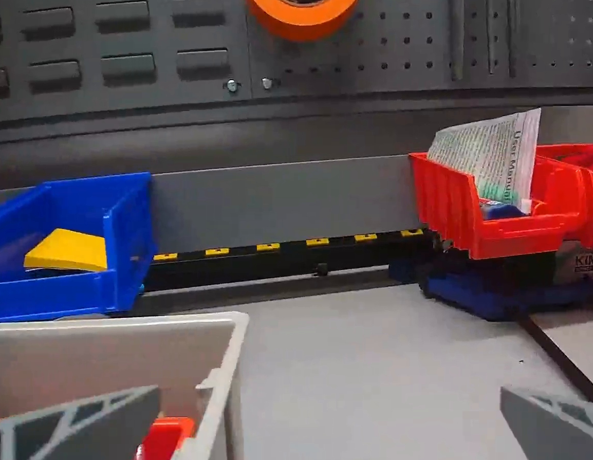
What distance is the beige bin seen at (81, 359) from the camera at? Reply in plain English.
0.235 meters or so.
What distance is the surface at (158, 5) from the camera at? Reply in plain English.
0.490 meters or so.
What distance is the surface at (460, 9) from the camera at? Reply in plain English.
0.504 meters or so.
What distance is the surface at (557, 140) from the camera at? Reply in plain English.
0.609 meters or so.
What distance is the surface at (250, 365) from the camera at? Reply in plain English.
0.431 meters or so.
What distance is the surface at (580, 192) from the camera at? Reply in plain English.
0.392 meters or so.
